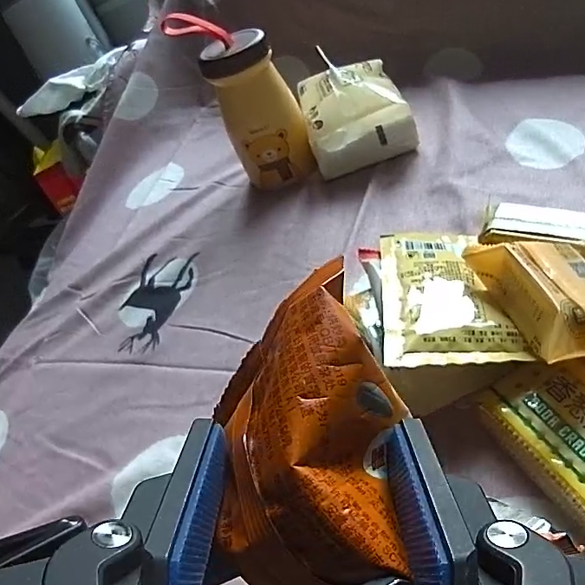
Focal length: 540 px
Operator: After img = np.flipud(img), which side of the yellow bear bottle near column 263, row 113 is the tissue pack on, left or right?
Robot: right
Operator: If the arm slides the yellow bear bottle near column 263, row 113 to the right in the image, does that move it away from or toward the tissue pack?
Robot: toward
